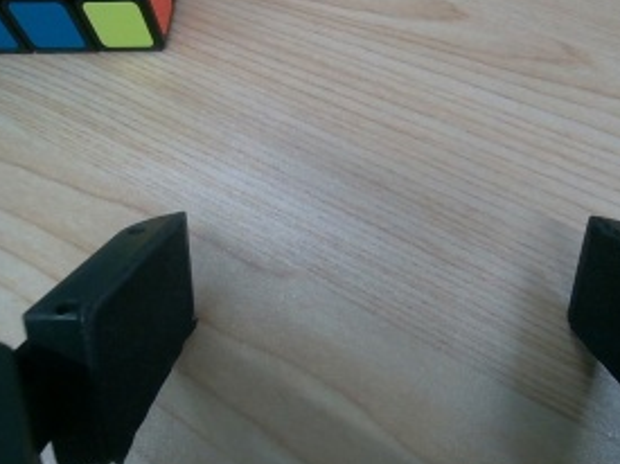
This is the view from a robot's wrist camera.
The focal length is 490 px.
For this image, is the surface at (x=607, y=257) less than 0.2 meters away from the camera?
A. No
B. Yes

B.

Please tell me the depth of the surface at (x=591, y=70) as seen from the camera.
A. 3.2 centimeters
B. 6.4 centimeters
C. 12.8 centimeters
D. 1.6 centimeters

C.

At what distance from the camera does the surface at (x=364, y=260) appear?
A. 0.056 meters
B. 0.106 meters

B.

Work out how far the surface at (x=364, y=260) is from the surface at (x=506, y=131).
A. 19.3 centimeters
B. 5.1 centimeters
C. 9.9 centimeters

B.

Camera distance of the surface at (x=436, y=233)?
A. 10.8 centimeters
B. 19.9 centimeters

A.

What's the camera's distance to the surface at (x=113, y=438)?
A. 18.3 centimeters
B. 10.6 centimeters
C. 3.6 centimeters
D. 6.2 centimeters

D.

